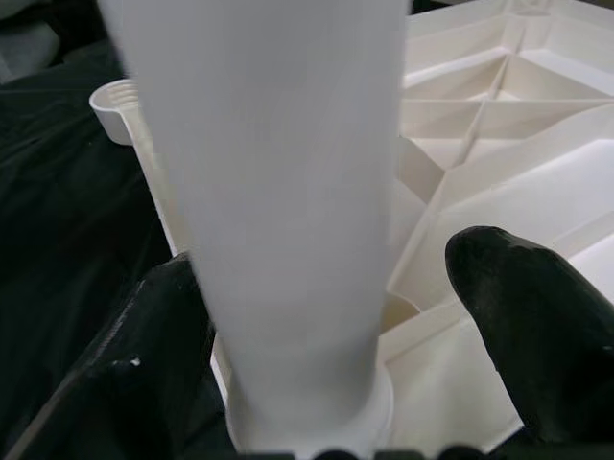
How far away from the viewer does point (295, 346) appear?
0.067 m

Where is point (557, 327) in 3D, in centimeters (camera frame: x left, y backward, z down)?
(-4.1, -6.3, 1.7)

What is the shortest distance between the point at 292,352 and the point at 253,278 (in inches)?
0.67

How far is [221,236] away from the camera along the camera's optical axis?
2.44 inches

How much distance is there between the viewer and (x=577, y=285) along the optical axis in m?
0.066

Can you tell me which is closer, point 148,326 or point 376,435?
point 148,326

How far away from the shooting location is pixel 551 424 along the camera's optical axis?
6.5 cm

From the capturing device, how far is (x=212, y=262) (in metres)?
0.064

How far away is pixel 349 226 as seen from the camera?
0.200ft

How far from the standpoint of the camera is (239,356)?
0.074 meters

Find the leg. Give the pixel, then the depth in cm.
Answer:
(277, 192), 5.4 cm

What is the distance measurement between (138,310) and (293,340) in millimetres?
26

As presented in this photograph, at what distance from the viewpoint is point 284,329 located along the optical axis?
2.57 inches

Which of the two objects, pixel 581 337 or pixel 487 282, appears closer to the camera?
pixel 581 337

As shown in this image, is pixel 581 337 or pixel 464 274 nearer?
pixel 581 337

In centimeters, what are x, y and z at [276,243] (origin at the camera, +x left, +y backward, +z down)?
(0.5, -5.8, 0.3)

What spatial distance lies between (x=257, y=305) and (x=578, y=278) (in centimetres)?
5.6
